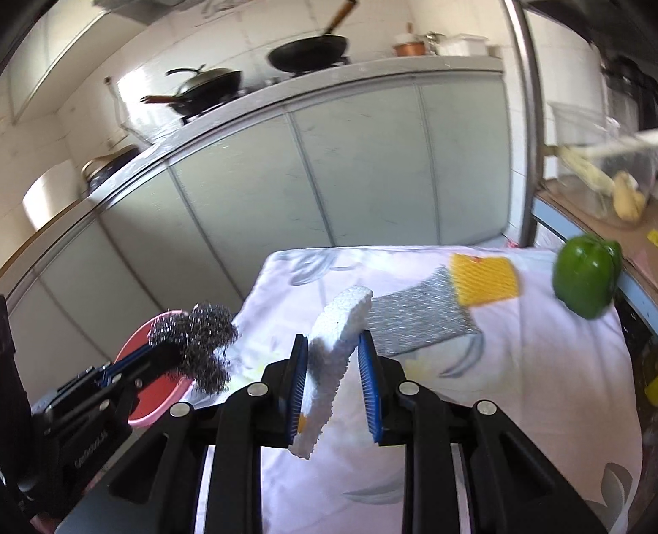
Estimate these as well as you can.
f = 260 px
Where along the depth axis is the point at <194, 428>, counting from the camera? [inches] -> 2.4
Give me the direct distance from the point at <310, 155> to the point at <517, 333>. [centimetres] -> 68.6
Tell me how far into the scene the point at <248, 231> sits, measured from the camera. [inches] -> 32.5
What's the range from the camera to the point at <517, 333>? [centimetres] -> 21.2
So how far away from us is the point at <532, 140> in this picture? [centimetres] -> 29.0
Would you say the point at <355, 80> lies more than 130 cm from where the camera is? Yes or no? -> no
